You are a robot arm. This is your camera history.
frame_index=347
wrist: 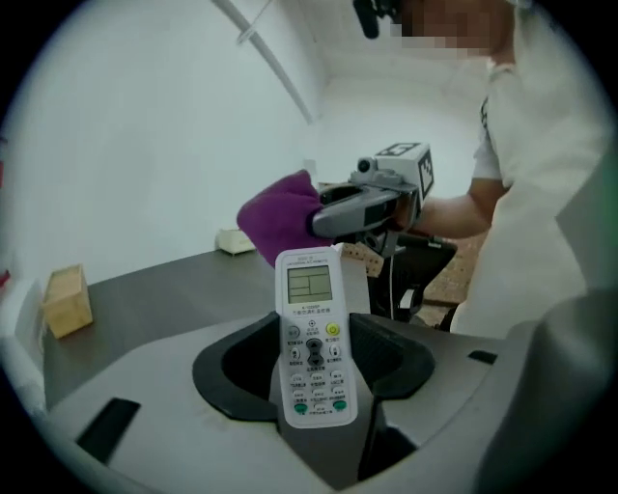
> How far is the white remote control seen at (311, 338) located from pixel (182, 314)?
378 mm.
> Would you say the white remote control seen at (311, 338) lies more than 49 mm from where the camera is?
Yes.
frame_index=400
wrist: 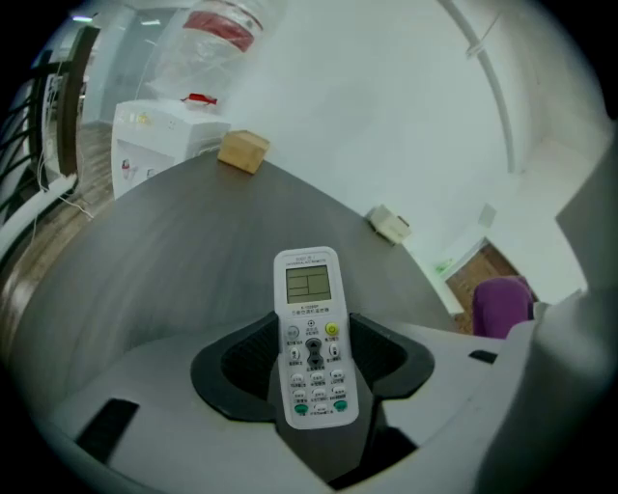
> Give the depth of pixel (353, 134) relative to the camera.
522 mm.
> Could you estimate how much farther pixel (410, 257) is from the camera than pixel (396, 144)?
319 mm.
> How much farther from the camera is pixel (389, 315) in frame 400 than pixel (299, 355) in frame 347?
189 mm.
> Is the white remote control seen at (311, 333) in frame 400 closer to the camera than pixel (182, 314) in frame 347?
Yes.
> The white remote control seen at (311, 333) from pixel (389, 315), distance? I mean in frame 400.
263 mm.
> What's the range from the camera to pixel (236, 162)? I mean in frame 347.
732 mm.
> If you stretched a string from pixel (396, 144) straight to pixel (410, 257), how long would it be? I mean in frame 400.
700 mm.
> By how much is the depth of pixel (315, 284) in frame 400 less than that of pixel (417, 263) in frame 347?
712 mm.
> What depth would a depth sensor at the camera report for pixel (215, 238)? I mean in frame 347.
718 mm.
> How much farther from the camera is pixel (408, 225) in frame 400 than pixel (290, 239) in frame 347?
573 mm.
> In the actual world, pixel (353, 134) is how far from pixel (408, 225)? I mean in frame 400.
529 mm.
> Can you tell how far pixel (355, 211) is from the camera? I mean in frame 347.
118 mm.
